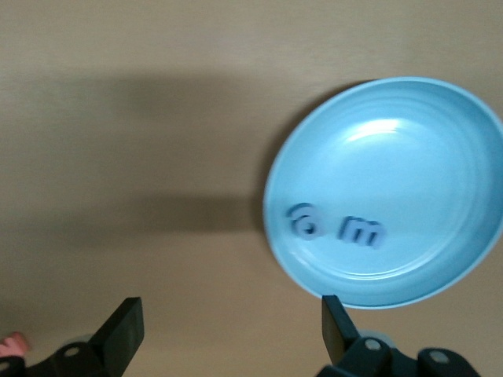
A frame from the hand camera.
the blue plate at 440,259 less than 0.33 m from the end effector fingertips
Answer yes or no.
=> Yes.
